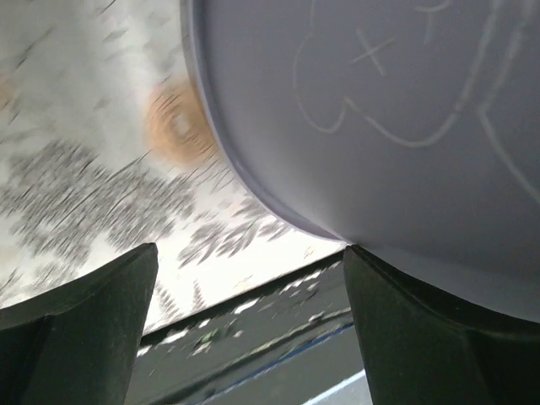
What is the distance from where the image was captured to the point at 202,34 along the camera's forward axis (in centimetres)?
15.5

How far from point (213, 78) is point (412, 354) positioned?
0.439 feet

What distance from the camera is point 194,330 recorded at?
218 millimetres

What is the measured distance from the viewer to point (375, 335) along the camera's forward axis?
0.114 m

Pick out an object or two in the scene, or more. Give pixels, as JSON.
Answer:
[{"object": "bucket wall", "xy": [419, 126]}]

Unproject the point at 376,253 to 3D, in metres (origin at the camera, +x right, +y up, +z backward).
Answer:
(0.039, -0.019, -0.135)

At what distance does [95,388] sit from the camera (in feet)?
0.300

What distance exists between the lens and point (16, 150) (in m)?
0.145

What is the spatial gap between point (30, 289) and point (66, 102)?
0.297 feet

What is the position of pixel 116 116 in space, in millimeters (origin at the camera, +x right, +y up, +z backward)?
(-68, 38, -157)

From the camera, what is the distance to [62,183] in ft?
0.516

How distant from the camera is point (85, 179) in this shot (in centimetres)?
16.1

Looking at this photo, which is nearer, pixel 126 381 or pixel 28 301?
pixel 28 301

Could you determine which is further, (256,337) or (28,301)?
(256,337)

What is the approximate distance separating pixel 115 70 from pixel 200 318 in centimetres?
14.5

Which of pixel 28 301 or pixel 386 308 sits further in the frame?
pixel 386 308

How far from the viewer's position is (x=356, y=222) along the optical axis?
0.136 metres

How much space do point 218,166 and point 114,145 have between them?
5.2 centimetres
